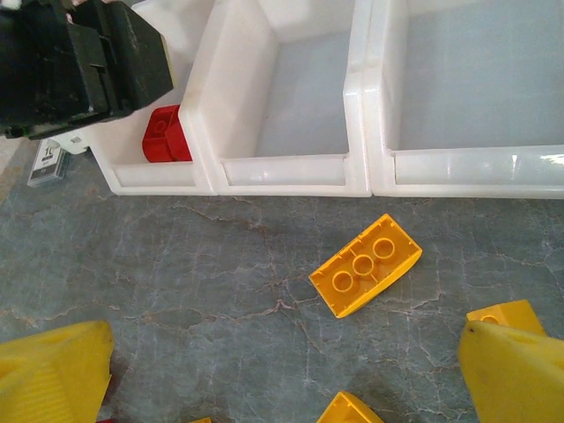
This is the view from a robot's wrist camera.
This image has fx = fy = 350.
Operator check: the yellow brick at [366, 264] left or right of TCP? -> right
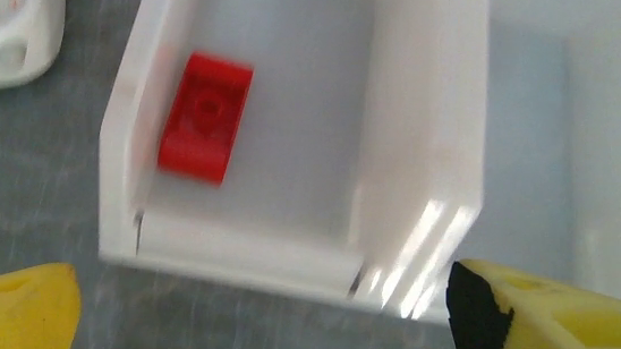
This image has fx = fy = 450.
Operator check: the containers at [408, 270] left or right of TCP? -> right
